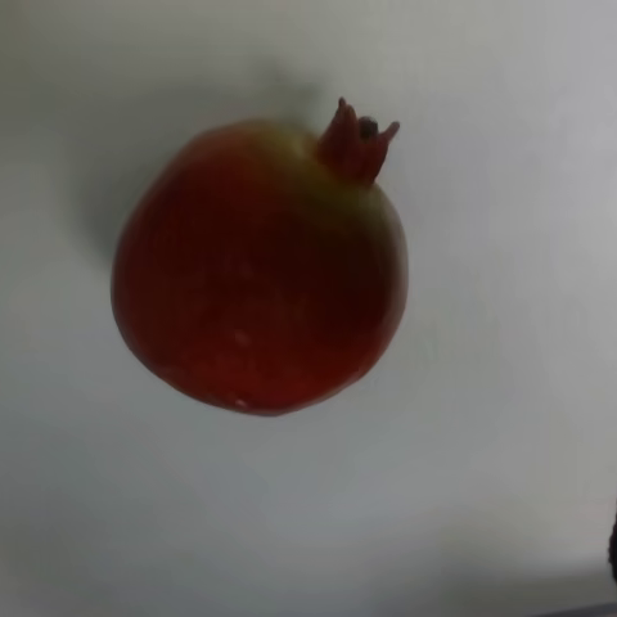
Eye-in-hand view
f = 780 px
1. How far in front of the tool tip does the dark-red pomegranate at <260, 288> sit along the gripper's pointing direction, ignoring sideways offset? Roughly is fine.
About 0.06 meters along the axis.
